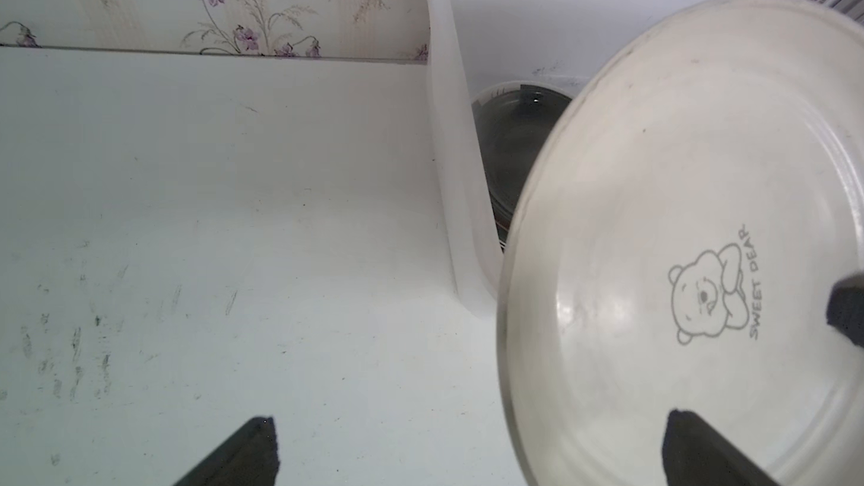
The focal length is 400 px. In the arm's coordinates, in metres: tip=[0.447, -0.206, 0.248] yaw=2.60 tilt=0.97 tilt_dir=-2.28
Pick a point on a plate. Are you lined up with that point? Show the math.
Plate: pixel (740, 173)
Spot straight below the gripper: (393, 438)
Error right in the picture: about 0.107 m
Error up in the picture: about 0.084 m
Picture right, in the arm's axes = (cos(yaw), sin(yaw)) = (cos(2.60), sin(2.60)) = (-0.857, 0.516)
Picture up, in the arm's axes = (-sin(yaw), cos(yaw)) = (-0.516, -0.857)
Move = error right * picture right + error up * picture up = 0.107 * (-0.857, 0.516) + 0.084 * (-0.516, -0.857) = (-0.135, -0.017) m
New position = tip + move = (0.447, -0.206) + (-0.135, -0.017) = (0.312, -0.223) m
Distance to move = sqrt((-0.135)^2 + (-0.017)^2) = 0.136 m
Lined up (within 0.02 m)? 0.136 >= 0.02, so no
